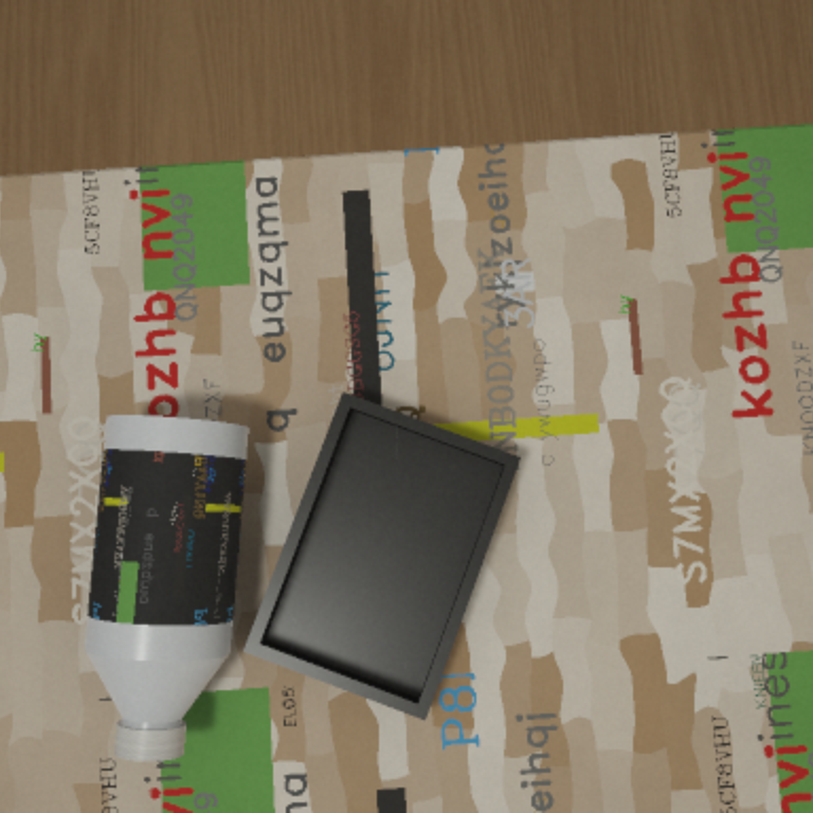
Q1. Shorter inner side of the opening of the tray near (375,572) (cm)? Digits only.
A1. 7.8

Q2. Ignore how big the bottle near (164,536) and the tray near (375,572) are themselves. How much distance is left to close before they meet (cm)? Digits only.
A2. 0.6

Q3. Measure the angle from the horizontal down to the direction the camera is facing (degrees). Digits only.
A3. 84

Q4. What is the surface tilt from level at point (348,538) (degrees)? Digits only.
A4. 0

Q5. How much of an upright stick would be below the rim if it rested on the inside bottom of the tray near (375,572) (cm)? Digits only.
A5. 1.5

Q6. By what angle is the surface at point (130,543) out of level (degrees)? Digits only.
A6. 15

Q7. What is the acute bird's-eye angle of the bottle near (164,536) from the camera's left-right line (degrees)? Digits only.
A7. 86

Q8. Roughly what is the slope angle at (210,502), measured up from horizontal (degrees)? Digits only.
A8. 47

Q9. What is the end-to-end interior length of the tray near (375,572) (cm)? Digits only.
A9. 11.7

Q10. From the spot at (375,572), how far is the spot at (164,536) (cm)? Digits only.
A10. 10.5

